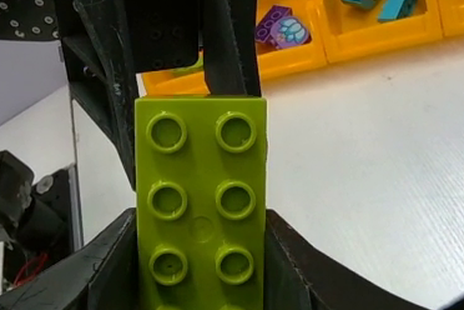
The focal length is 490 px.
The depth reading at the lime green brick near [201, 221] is 117 millimeters.
